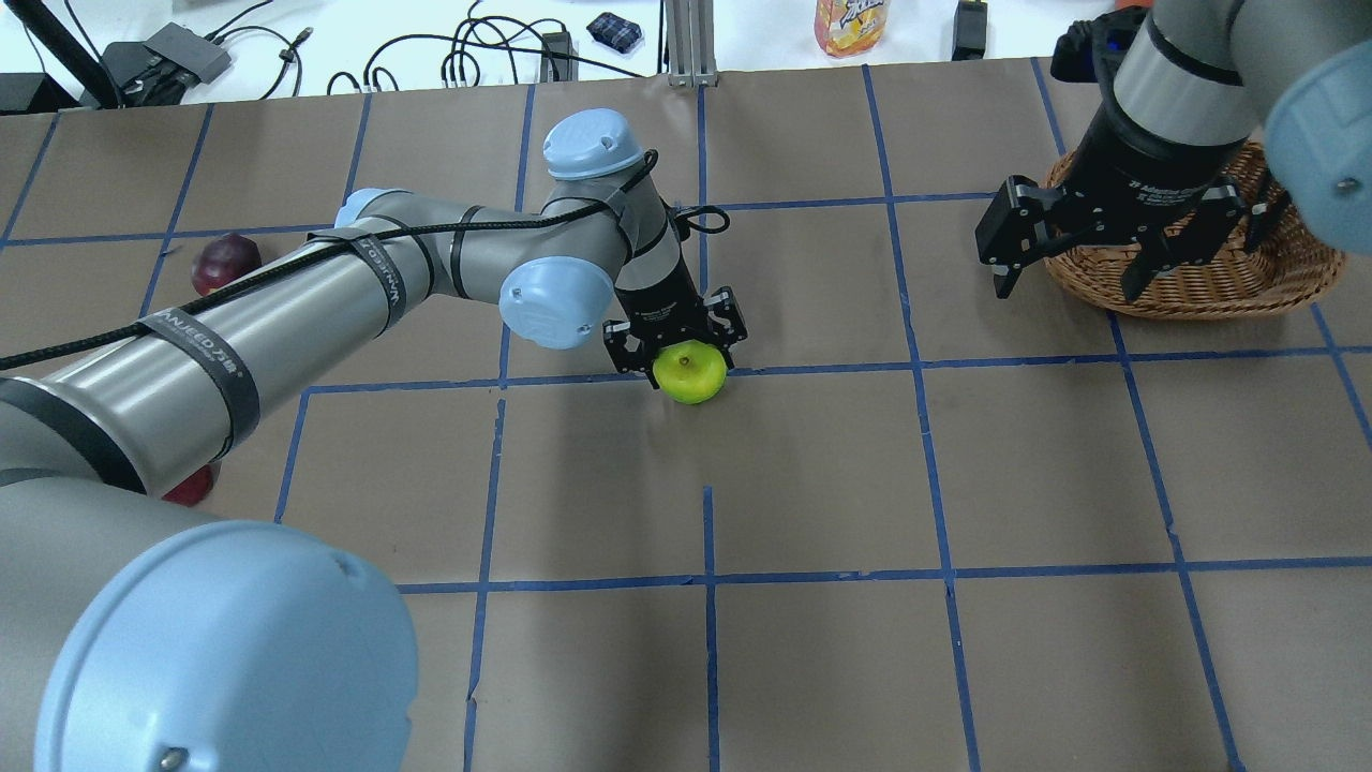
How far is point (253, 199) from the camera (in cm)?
103.5
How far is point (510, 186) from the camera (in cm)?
101.8
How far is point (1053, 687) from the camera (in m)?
0.73
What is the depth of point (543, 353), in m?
0.91
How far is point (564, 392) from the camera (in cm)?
88.2
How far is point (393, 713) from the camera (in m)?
0.28
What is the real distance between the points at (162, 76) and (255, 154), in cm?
34.8
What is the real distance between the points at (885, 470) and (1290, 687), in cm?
42.4
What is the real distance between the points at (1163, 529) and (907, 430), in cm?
27.7
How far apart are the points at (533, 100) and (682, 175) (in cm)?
26.7
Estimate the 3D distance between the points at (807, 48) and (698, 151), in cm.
33.2
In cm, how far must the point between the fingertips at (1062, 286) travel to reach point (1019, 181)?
12.0
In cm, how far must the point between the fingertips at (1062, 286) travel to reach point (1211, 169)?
16.1
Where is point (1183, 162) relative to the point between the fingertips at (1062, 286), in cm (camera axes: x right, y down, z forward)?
-1.2, -4.6, -15.5
